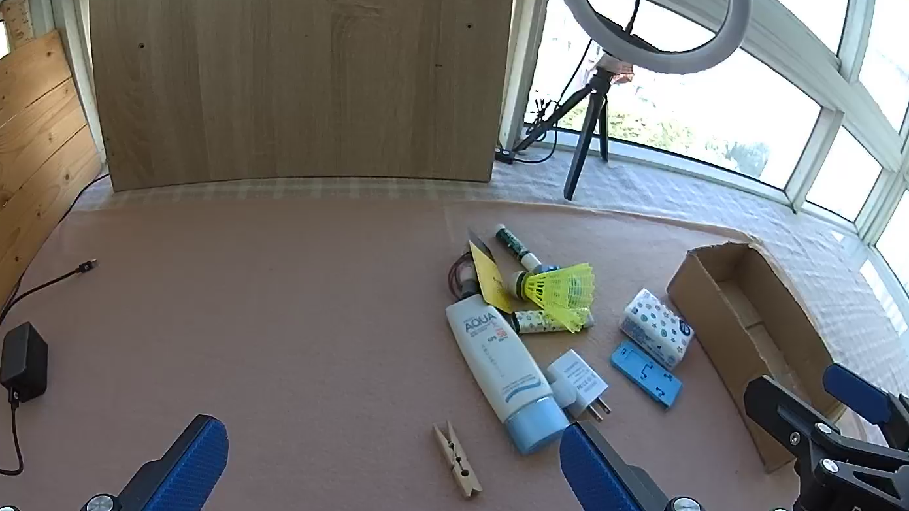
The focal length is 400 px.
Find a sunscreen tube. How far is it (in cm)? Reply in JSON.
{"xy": [510, 378], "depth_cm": 28.8}
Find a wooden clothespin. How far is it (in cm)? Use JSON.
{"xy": [456, 458], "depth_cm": 26.8}
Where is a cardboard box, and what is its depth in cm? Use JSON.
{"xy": [728, 325], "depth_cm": 30.4}
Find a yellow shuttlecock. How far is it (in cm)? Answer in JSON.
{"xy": [564, 293], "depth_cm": 34.1}
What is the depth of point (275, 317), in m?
0.351
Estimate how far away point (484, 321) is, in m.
0.326
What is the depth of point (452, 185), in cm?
51.0
